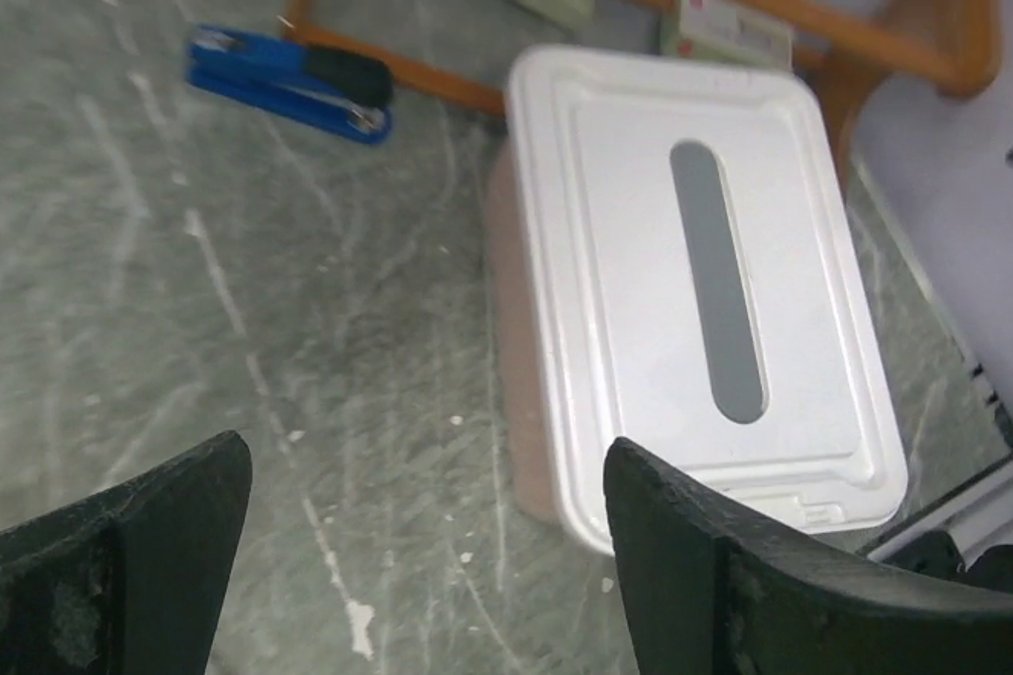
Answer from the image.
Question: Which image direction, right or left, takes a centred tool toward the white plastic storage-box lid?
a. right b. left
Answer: a

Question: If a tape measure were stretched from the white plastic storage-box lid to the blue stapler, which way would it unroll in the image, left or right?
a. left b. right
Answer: a

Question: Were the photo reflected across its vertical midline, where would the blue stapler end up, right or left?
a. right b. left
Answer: a

